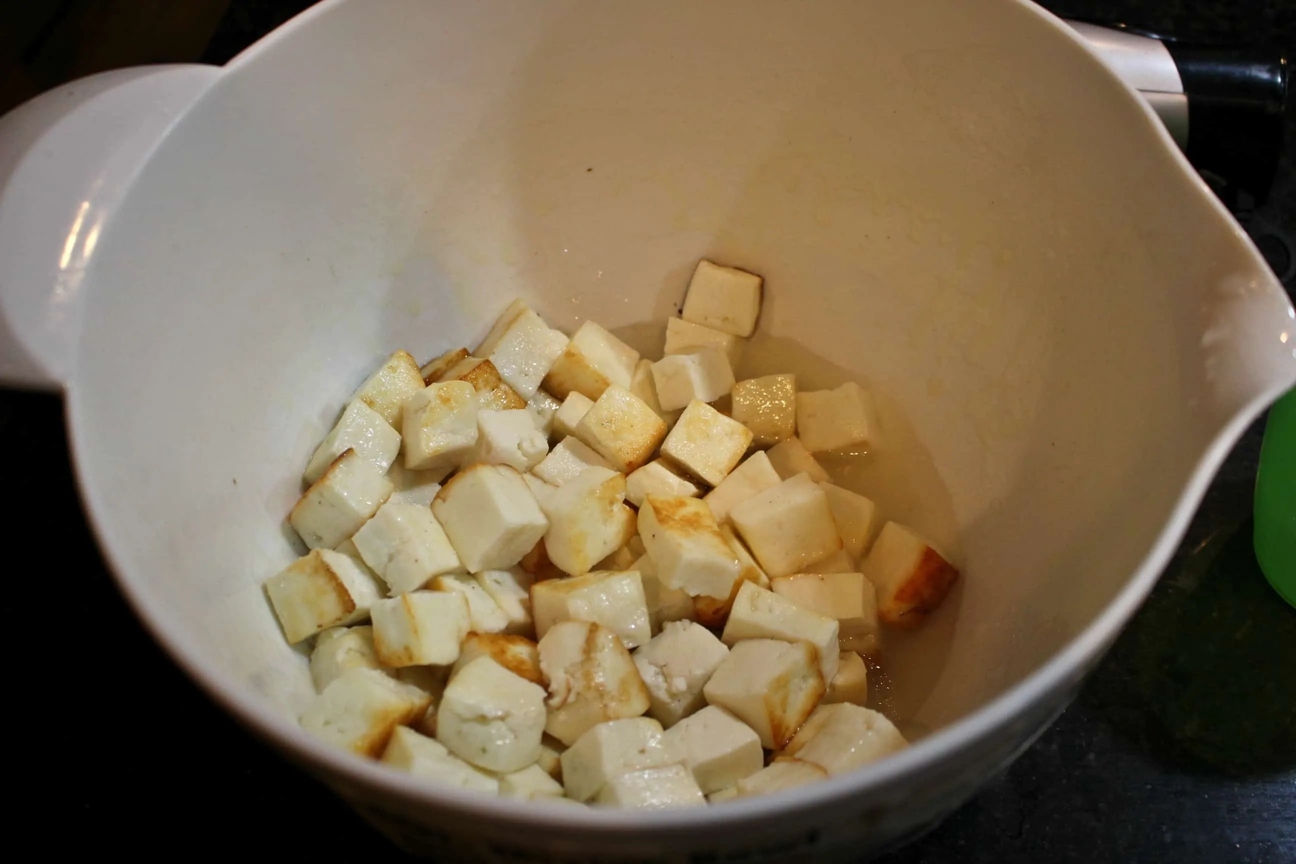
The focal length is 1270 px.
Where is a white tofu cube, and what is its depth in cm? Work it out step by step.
Position in the image: (363, 710)
Edges: (302, 724), (428, 696)
Apparent size = sqrt((428 - 302)^2 + (724 - 696)^2) = 129 px
True size: about 2.4 cm
Distance from the camera = focal length * true size / apparent size = 1270 * 2.4 / 129 = 23.6 cm
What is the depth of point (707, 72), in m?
0.292
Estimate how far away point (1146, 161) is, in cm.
23.5
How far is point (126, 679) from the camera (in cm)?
27.8
